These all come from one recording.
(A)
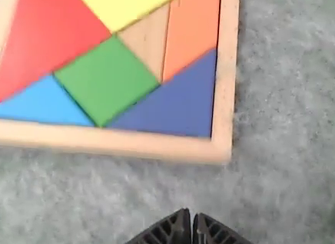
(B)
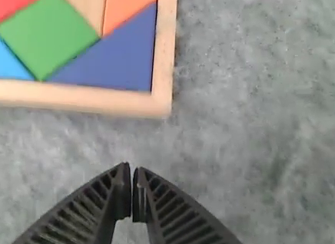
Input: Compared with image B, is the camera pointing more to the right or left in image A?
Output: Left.
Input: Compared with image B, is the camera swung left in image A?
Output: Yes.
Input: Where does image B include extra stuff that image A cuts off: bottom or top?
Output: Bottom.
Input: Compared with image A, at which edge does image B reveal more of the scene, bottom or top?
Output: Bottom.
